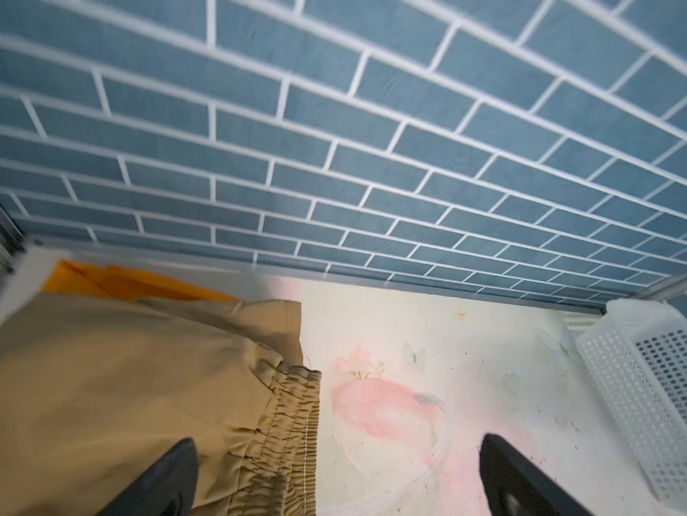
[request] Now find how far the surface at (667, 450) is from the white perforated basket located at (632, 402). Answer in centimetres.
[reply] My estimate is 7.0 centimetres.
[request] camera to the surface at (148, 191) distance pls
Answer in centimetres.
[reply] The surface at (148, 191) sits about 33.4 centimetres away.
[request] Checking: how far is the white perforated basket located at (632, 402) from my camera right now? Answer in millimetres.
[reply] 493 millimetres.
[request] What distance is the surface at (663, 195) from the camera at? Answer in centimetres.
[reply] About 42.2 centimetres.
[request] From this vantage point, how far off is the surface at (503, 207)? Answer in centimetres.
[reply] About 41.1 centimetres.
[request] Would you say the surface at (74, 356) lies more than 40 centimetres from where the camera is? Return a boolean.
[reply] false
